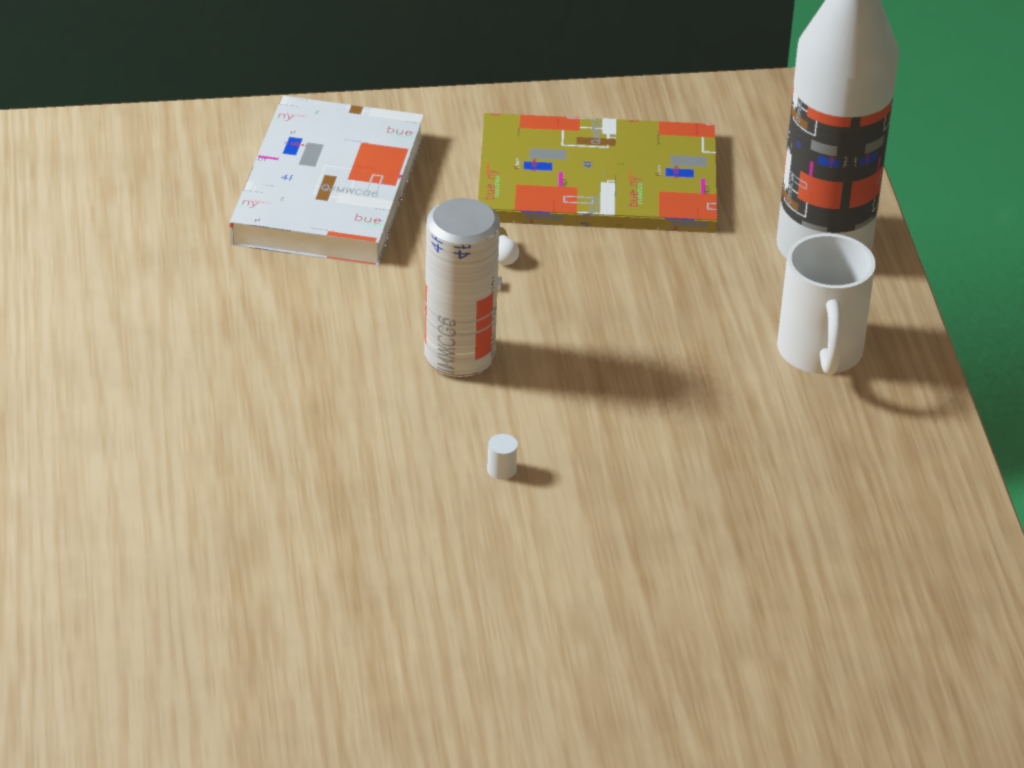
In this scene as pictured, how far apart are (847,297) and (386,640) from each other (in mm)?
448

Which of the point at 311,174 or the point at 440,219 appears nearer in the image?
the point at 440,219

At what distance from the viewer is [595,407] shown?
2.309 meters

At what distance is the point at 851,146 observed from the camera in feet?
7.742

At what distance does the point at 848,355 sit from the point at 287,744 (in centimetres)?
56.1

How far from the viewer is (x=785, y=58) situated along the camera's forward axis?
292.7 cm

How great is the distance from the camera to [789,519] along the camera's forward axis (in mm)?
2223

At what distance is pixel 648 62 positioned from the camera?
290.8 centimetres

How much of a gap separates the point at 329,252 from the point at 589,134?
25.7 centimetres

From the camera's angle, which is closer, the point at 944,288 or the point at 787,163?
the point at 787,163

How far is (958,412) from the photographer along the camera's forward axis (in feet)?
7.604

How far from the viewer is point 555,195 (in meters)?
2.483

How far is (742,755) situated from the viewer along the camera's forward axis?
2.049m

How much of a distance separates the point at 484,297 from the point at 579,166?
0.268m

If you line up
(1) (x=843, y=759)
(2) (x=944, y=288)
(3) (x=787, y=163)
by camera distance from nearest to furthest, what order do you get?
(1) (x=843, y=759), (3) (x=787, y=163), (2) (x=944, y=288)

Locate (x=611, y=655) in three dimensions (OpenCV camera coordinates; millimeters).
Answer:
(68, 184, 2115)

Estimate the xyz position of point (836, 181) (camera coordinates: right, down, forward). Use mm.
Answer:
(248, -155, 2381)
